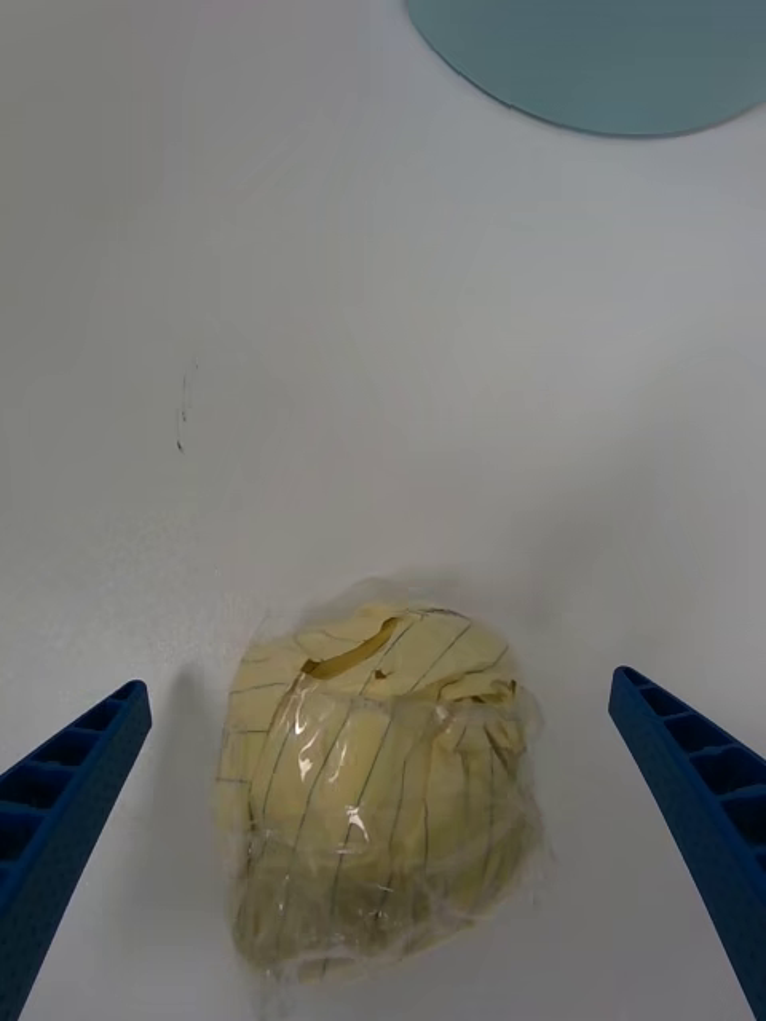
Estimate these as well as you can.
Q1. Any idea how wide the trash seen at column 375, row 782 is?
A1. Looks like 54 mm.

